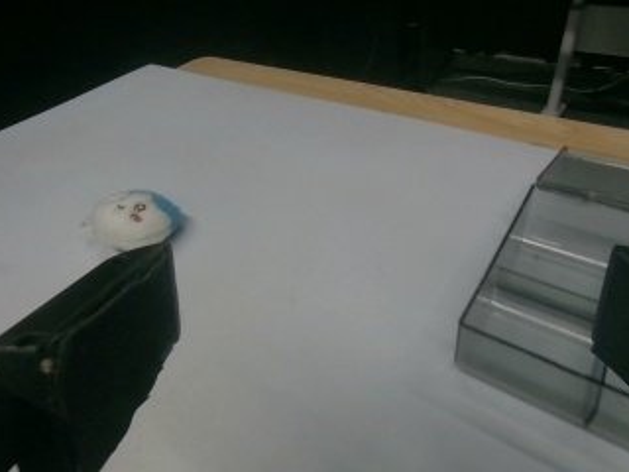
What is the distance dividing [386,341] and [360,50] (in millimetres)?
1485

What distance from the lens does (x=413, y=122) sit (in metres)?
0.42

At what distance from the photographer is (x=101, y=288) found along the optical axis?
70 millimetres

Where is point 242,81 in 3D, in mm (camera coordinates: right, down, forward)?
(-99, -216, 604)

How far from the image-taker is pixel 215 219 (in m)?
0.34

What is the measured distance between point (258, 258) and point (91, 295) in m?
0.24

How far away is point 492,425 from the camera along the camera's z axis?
196mm

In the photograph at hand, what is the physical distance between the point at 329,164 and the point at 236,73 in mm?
325

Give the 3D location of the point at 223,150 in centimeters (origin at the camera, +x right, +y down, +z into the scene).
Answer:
(-8.9, -8.4, 42.4)

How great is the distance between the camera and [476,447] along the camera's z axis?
19.0 cm

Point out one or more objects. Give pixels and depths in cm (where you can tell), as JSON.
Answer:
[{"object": "plush toy", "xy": [134, 217], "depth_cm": 30.8}, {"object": "clear compartment box", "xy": [555, 286]}]

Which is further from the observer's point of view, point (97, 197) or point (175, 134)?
point (175, 134)

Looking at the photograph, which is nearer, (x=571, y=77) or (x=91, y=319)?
(x=91, y=319)

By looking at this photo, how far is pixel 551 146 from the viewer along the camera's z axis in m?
0.39

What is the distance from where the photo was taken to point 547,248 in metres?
0.27

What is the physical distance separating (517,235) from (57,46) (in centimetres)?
74.7

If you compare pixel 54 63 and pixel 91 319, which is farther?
pixel 54 63

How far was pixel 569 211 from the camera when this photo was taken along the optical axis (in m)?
0.25
